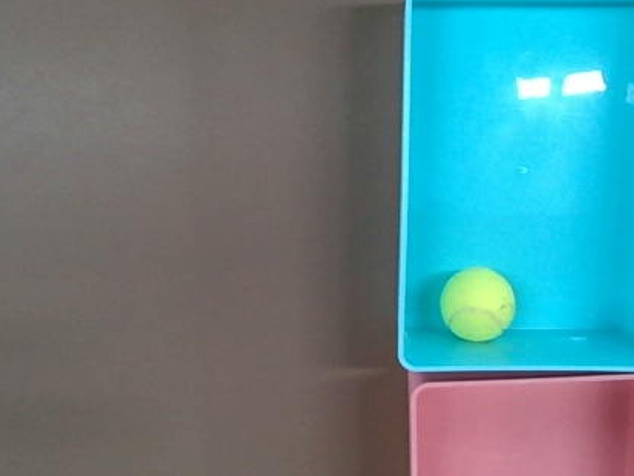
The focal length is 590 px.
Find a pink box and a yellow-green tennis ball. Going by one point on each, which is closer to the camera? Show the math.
Pink box: pixel (590, 459), depth ~ 59.2 cm
Yellow-green tennis ball: pixel (477, 297), depth ~ 50.7 cm
Compare the depths: 50.7 < 59.2
Answer: yellow-green tennis ball
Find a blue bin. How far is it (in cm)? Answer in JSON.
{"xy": [565, 68], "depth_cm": 53.6}
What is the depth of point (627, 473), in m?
0.593
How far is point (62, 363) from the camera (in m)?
0.581
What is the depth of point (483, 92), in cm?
54.1
